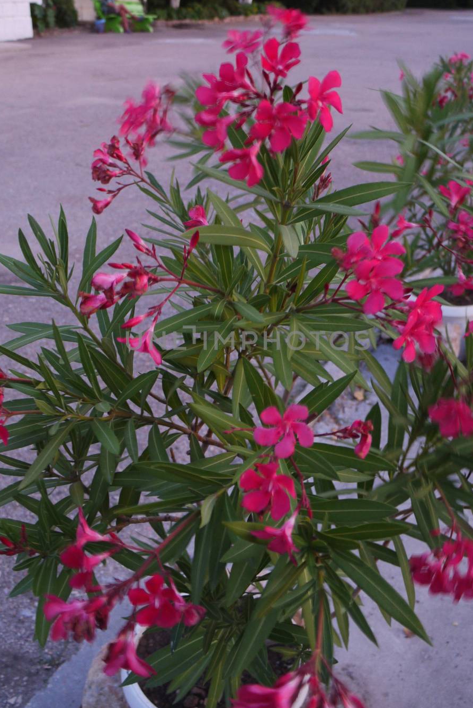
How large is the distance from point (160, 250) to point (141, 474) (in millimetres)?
3330

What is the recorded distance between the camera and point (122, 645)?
881mm

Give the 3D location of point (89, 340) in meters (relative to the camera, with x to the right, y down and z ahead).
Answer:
(-0.27, -0.03, 1.35)

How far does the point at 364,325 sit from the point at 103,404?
422mm

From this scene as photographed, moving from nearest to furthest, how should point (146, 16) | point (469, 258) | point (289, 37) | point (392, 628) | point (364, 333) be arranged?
point (289, 37) → point (364, 333) → point (392, 628) → point (469, 258) → point (146, 16)

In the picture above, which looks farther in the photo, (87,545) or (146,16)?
(146,16)

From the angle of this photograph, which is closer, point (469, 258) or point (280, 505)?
point (280, 505)

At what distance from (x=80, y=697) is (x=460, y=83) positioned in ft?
6.84

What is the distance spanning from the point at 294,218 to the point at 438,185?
21 centimetres

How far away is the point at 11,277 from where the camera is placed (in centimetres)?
401

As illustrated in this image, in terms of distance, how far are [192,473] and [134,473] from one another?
0.75 feet

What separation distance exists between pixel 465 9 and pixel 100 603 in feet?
126

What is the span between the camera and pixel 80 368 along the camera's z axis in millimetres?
1473

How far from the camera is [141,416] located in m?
1.27

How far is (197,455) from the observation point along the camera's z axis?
1.28 metres

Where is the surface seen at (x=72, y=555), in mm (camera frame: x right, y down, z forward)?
(-201, 248, 923)

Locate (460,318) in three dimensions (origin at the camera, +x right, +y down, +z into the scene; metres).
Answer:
(0.94, -0.15, 3.12)

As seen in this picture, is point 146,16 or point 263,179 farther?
point 146,16

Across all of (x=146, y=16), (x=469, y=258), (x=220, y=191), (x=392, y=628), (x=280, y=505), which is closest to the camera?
(x=280, y=505)

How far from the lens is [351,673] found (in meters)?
1.89

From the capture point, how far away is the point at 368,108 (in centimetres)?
835

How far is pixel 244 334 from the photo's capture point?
1.24m

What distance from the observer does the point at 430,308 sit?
1.03 meters
